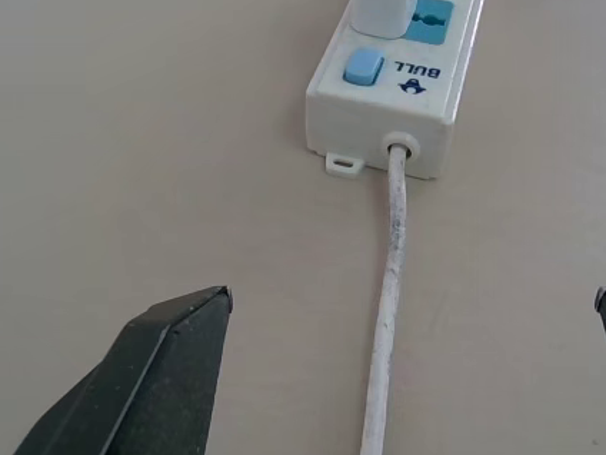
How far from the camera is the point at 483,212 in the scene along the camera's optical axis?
0.224 metres

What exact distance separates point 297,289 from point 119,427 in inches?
5.59

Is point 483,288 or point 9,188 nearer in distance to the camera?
point 483,288

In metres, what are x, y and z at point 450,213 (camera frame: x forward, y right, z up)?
(0.224, 0.060, 0.005)

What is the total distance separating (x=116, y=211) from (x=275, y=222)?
6.2 cm

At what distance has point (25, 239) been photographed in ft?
0.723

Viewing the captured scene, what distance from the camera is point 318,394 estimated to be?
0.179 m

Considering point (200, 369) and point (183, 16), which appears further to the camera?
point (183, 16)

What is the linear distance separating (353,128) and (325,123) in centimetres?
1.2

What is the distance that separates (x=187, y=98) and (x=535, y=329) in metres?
0.180

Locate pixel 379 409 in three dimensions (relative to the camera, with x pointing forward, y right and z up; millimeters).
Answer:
(168, 23, -56)

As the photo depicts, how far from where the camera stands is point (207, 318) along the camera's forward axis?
0.092 meters

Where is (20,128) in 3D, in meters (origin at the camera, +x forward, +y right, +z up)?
(0.253, -0.119, 0.042)

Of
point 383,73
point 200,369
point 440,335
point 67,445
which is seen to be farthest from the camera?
point 383,73

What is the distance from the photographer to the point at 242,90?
0.269m

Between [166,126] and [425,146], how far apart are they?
11.3 centimetres

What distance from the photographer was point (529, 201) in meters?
0.228

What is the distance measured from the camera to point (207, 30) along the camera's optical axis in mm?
296

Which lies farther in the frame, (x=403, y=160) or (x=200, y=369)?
(x=403, y=160)

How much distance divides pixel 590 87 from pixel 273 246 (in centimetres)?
18.1

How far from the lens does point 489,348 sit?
0.615 ft

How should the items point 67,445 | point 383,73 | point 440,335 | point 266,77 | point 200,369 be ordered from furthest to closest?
point 266,77
point 383,73
point 440,335
point 200,369
point 67,445

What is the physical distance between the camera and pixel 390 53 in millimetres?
227
